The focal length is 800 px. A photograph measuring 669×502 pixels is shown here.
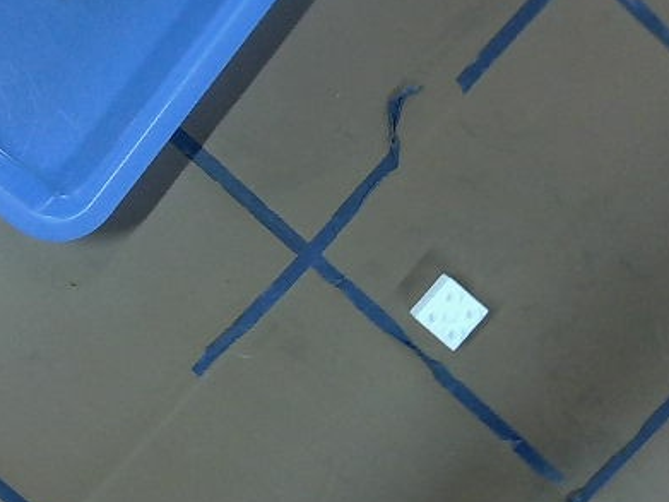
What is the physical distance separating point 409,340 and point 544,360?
0.284 ft

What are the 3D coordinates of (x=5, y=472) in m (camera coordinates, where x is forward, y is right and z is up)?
(0.491, -0.206, -0.138)

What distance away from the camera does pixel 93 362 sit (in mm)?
485

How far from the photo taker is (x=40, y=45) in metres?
0.457

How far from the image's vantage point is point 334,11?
46.8 cm

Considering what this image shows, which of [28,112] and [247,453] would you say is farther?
[247,453]

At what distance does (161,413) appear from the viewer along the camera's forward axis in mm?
493

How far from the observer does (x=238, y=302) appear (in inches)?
19.16

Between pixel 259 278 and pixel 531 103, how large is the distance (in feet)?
0.639

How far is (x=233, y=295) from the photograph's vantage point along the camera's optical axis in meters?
0.486

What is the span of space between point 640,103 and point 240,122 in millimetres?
241

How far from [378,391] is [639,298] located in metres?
0.172

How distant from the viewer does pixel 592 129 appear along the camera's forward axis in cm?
48.8

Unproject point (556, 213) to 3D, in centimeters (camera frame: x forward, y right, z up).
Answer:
(49.4, 13.6, 2.3)

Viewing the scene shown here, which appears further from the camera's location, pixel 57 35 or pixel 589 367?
pixel 589 367

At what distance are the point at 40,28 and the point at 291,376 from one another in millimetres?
256

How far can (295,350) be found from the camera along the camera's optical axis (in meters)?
0.493

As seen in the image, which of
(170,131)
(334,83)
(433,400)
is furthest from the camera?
(433,400)

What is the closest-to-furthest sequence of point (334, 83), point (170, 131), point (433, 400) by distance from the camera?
point (170, 131) → point (334, 83) → point (433, 400)

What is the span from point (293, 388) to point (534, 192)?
0.626 feet

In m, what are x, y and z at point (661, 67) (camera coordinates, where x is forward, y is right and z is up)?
(0.486, 0.196, 0.110)

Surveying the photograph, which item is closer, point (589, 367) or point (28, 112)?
point (28, 112)

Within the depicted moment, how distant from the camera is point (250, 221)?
48.1 centimetres
